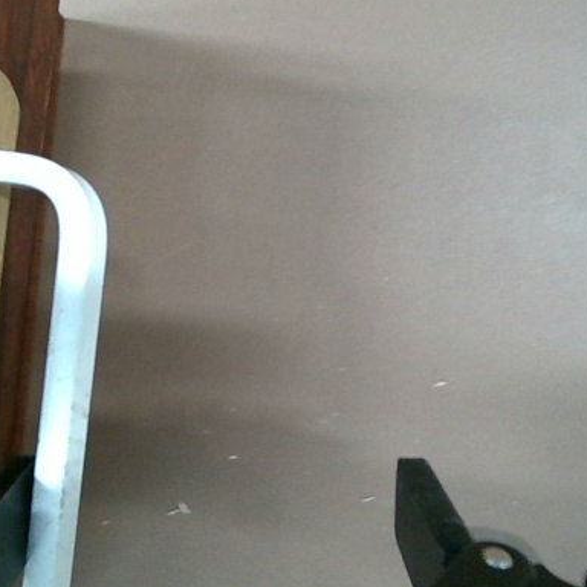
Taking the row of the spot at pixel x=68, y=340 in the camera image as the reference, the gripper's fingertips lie below it.
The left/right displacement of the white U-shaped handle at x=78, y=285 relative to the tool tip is 0.03m left.
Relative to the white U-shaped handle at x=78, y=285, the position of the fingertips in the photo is lower.
